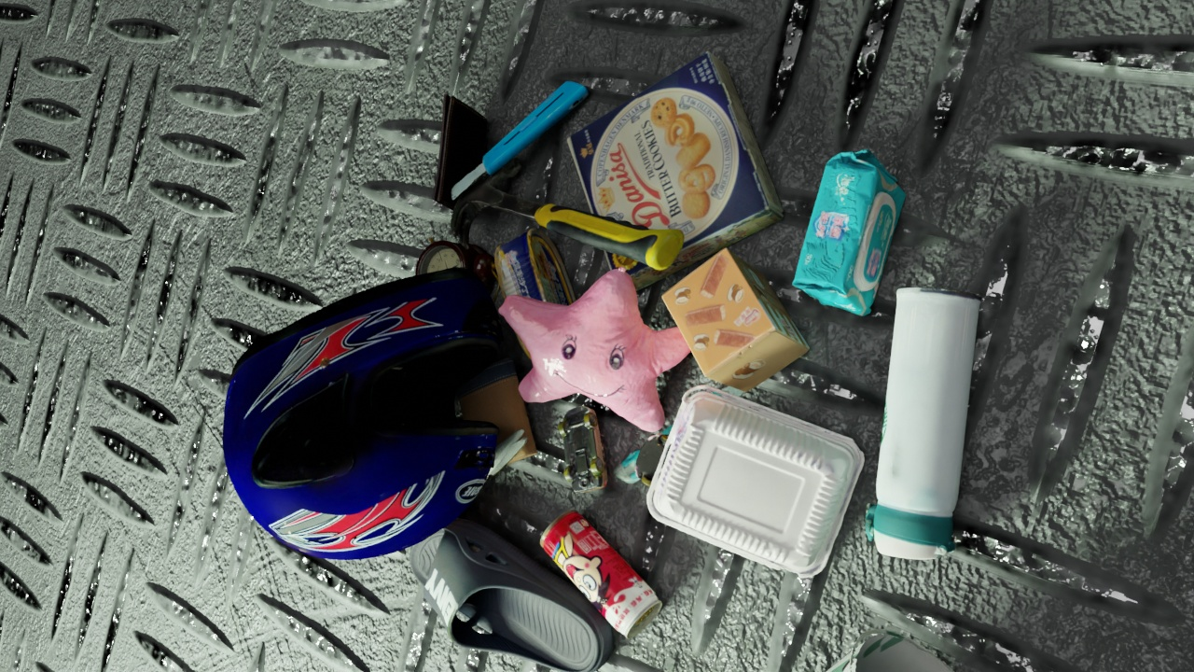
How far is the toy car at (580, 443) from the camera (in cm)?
90.6
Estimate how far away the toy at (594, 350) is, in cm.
84.0
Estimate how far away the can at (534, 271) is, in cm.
93.1
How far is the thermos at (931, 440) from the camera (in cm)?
71.8
